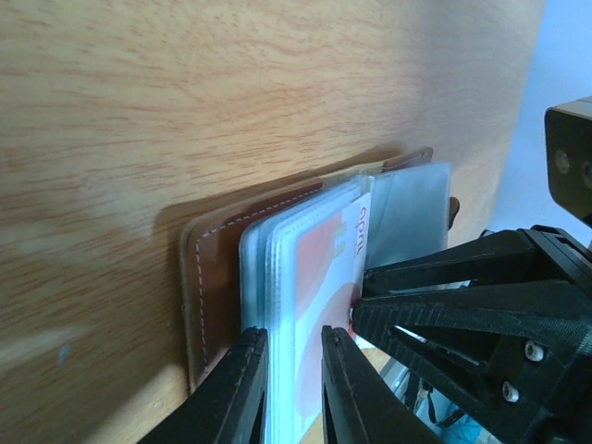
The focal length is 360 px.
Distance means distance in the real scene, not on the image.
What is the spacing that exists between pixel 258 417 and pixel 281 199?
59 millimetres

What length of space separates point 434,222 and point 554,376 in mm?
95

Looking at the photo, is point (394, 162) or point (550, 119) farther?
point (394, 162)

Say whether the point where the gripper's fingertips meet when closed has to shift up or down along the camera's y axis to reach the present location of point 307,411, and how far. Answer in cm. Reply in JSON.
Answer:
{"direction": "down", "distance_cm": 3.7}

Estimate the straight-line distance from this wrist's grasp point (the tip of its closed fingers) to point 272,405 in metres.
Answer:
0.027

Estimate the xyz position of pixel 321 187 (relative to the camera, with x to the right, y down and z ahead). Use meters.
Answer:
(0.010, -0.011, 0.126)

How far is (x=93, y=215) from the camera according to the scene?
0.067 meters

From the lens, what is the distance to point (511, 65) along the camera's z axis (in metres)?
0.390

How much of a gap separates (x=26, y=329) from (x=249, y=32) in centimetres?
7.7

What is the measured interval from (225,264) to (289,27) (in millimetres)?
66

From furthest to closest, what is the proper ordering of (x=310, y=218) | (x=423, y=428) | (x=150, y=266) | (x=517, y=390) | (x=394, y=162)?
(x=394, y=162)
(x=517, y=390)
(x=310, y=218)
(x=150, y=266)
(x=423, y=428)

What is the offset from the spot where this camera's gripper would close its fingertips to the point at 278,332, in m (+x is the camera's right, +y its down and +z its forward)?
(-0.005, -0.002, 0.007)

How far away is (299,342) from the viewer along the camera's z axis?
11.4cm

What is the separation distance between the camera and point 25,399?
65 millimetres

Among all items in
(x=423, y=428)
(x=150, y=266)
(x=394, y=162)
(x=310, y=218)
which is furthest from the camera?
(x=394, y=162)

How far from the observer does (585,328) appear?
0.370 ft

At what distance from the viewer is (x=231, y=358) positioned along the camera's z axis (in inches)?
2.94

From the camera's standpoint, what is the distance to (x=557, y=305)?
120mm

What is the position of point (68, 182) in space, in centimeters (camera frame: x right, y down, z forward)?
(-3.9, -0.6, 6.2)

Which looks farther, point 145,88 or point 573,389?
point 573,389

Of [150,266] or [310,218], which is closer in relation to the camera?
[150,266]

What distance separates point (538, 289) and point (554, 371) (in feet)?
0.089

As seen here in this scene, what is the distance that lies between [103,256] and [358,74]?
105 mm

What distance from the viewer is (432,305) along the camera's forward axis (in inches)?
5.30

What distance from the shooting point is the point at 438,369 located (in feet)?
0.473

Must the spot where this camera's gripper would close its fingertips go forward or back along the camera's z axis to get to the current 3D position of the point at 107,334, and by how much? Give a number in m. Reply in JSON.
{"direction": "back", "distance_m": 0.020}

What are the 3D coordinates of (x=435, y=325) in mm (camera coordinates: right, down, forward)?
(54, 40, 136)
